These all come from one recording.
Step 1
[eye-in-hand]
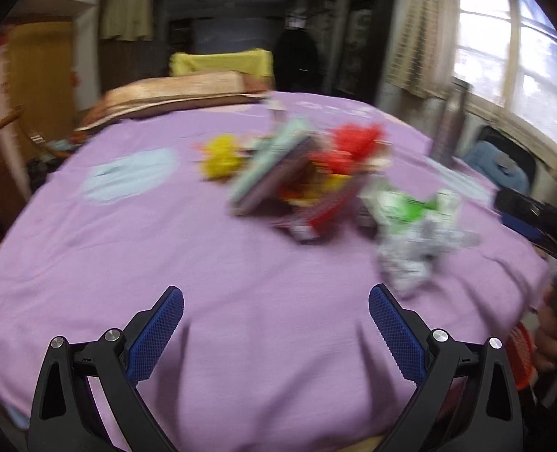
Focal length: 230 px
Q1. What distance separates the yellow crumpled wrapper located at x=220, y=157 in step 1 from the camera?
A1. About 9.8 inches

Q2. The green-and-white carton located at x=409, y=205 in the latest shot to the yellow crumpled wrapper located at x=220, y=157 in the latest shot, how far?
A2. About 8.2 inches

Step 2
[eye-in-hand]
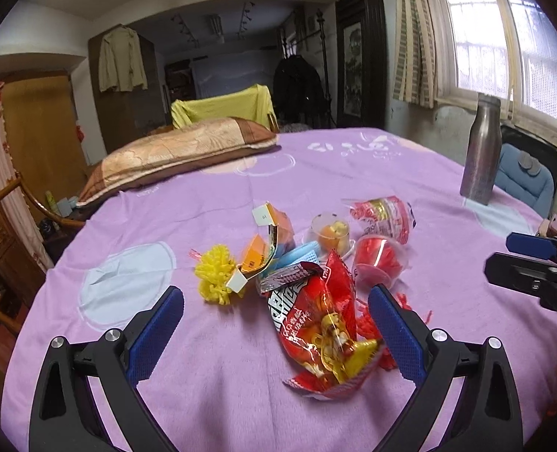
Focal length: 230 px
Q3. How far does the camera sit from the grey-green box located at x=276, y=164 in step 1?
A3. About 7.4 inches

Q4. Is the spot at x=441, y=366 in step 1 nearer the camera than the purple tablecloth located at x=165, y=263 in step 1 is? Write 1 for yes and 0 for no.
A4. 1

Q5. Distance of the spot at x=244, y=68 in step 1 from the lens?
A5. About 44.0 inches

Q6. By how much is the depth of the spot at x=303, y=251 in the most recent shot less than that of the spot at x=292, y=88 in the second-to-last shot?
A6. 85.4 inches

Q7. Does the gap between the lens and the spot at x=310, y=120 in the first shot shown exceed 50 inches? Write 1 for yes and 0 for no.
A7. 0

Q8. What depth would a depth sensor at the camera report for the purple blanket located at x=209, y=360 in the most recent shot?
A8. About 6.2 inches

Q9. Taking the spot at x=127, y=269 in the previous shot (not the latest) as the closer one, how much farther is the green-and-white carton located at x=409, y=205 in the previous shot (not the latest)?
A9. About 1.2 inches

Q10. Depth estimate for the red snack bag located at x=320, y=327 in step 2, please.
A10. About 5.0 inches

